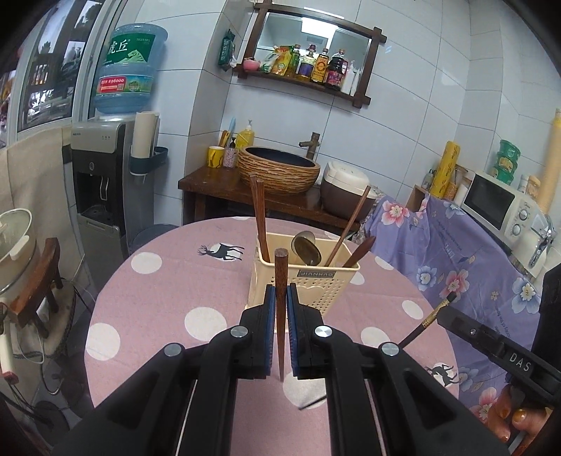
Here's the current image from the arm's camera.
**what depth is point <142, 133> at
Round it.**
57cm

**How do point <316, 375> and point <320, 101> compare, which is closer to the camera?**
point <316, 375>

**camera to point <373, 117> distance pls
Round it.**
105cm

**Depth of point <350, 133> from the viewer? Round it.**
111cm

**how far away is point <373, 117> from point <320, 101>
Round it.**
33cm

**What's the depth to point <310, 102>? Round it.**
104cm

**Based on this photo, what's the distance between point <350, 133> and point <316, 375>? Round it.**
129cm

**Point <317, 97> and point <310, 102>: distance? Round it.**
5cm

